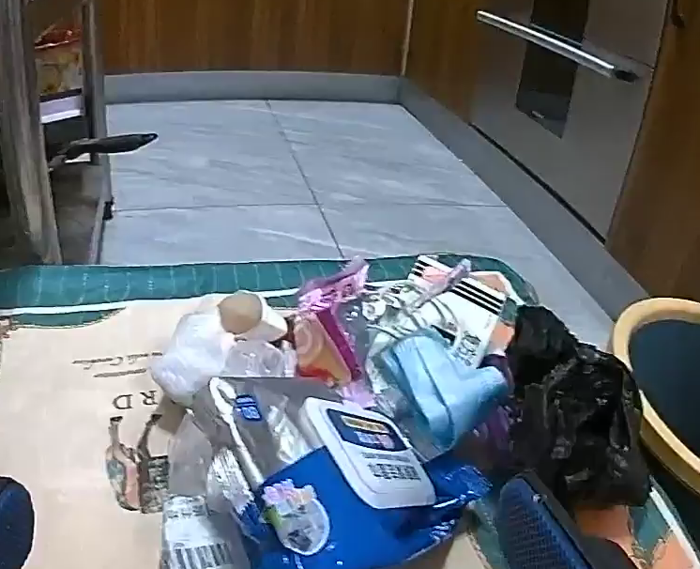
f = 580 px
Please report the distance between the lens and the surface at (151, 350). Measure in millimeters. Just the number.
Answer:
396
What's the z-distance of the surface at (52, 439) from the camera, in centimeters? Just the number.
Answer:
31
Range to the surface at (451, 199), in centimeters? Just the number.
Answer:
127
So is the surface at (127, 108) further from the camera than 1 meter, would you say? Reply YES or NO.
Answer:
YES
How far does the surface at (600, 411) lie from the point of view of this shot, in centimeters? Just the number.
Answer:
29
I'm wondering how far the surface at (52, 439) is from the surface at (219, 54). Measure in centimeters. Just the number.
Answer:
153
